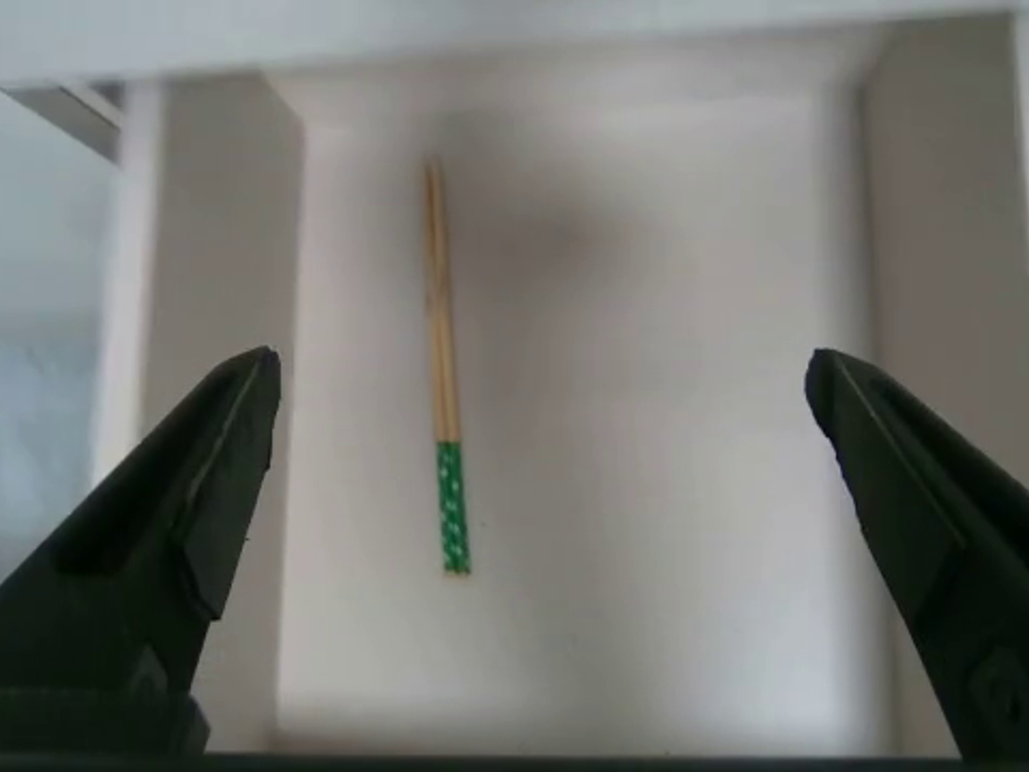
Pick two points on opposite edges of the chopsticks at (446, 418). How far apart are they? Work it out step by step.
True size ≈ 23.5 cm
Endpoints: (428, 164), (457, 574)
Size in the image = √((457 − 428)² + (574 − 164)²) = 411 px
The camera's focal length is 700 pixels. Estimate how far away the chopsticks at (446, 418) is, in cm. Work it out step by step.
Depth = focal length × true size / size in the image = 700 × 23.5 / 411 = 40.0 cm
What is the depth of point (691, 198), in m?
0.389
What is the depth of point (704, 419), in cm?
38.7
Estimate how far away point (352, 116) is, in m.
0.399
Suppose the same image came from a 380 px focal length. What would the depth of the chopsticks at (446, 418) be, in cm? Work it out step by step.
Depth = focal length × true size / size in the image = 380 × 23.5 / 411 = 21.7 cm
